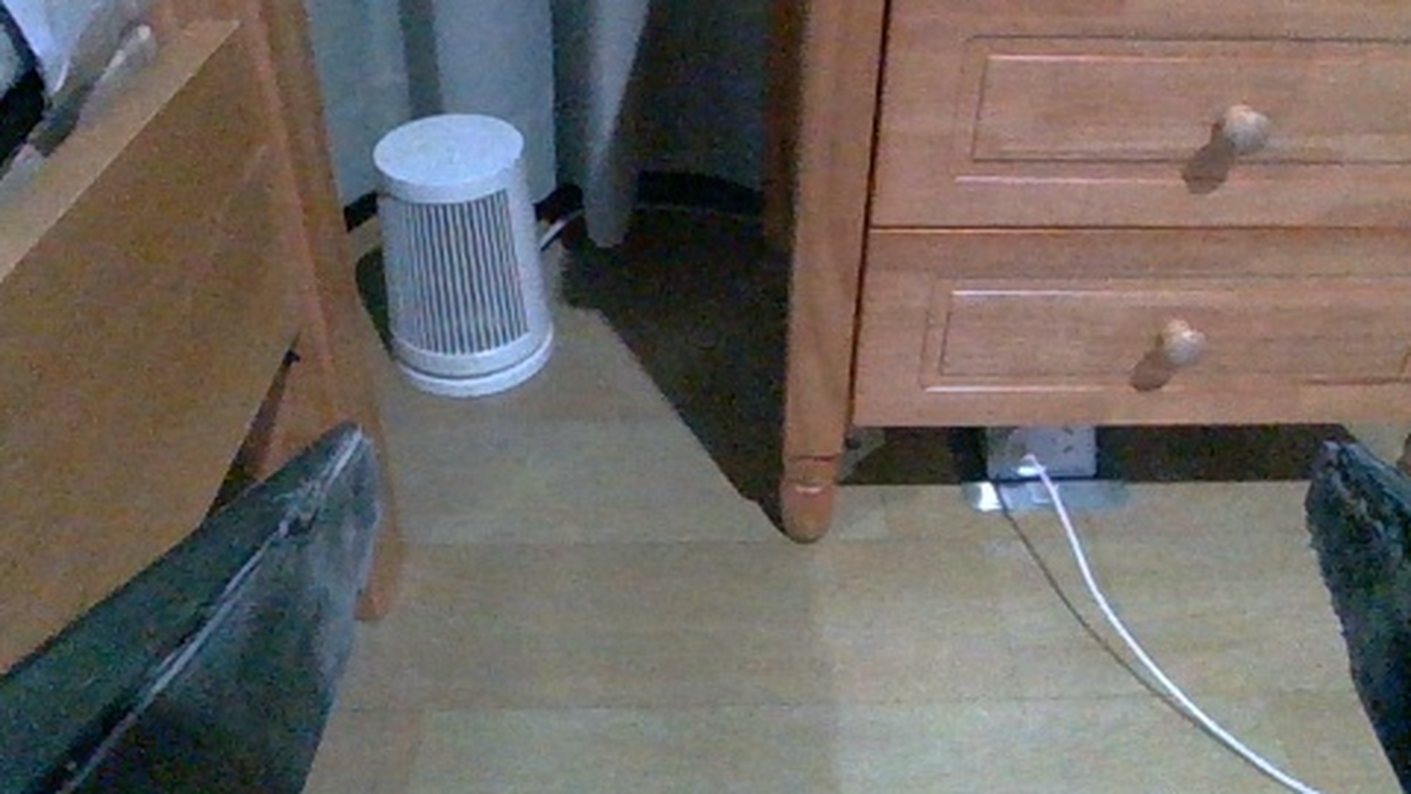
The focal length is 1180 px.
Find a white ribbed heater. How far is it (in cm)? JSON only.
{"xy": [474, 333], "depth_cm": 89.6}
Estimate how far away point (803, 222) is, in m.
0.65
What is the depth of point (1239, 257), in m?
0.68
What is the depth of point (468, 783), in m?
0.65
